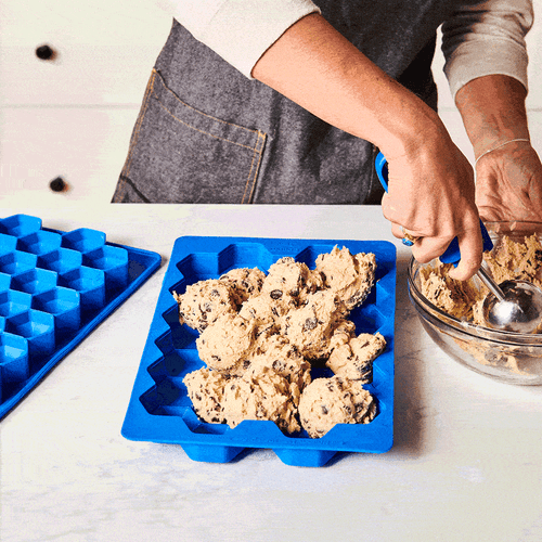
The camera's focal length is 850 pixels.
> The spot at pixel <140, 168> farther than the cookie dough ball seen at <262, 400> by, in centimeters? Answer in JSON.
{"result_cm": 34.5}
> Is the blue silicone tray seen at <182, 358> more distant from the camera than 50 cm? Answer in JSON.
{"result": true}
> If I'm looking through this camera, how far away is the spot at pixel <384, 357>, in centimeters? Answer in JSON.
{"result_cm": 67.6}
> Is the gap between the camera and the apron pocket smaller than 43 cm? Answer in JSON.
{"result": false}
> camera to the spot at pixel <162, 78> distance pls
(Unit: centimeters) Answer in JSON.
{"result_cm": 92.9}
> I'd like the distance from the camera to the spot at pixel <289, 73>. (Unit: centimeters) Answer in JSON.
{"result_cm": 61.8}
